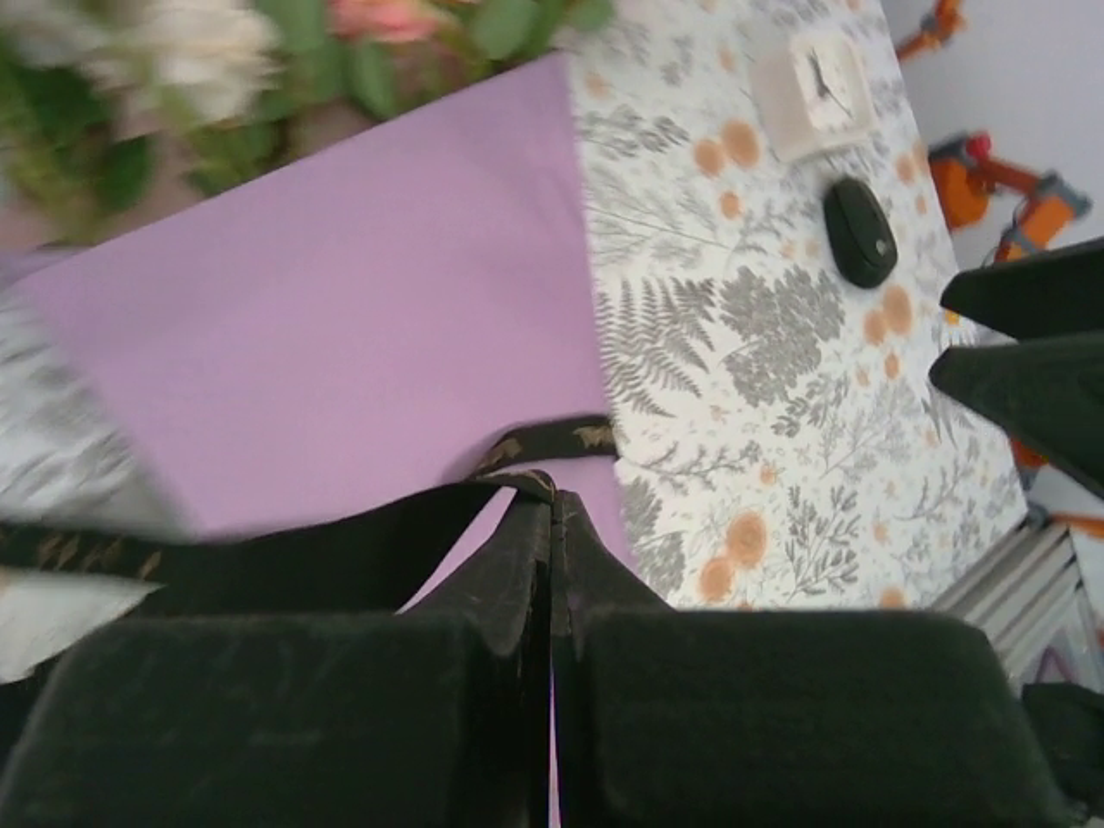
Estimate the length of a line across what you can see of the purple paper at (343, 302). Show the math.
Physical span ≈ 15.9 cm
Opposite edges: (287, 169), (422, 487)
Apparent span = sqrt((422 - 287)^2 + (487 - 169)^2) = 345 px
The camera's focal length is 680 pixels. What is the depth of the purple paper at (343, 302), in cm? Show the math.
Distance from the camera = focal length * physical span / apparent span = 680 * 15.9 / 345 = 31.3 cm
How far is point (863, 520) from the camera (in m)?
0.556
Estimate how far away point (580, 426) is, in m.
0.378
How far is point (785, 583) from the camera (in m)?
0.504
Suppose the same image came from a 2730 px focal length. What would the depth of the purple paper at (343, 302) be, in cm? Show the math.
Distance from the camera = focal length * physical span / apparent span = 2730 * 15.9 / 345 = 125.8 cm
